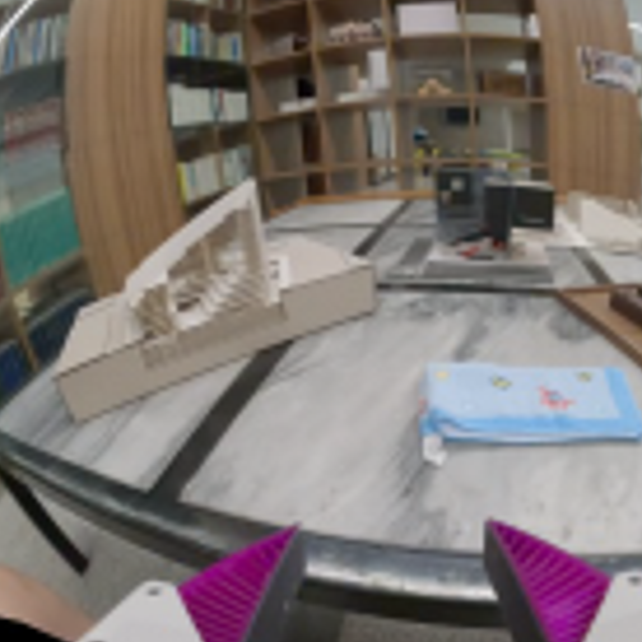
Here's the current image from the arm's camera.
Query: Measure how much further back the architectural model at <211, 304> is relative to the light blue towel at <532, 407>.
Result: Looks like 21.7 centimetres.
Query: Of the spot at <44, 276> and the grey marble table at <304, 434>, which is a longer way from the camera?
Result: The spot at <44, 276> is farther.
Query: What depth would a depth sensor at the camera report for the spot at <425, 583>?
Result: That's 24.6 centimetres.
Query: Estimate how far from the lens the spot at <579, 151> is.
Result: I'd estimate 221.4 centimetres.
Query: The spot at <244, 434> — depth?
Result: The spot at <244, 434> sits about 45.4 centimetres away.
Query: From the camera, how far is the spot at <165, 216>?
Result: Close to 211.6 centimetres.
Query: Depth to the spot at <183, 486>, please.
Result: I'd estimate 38.8 centimetres.
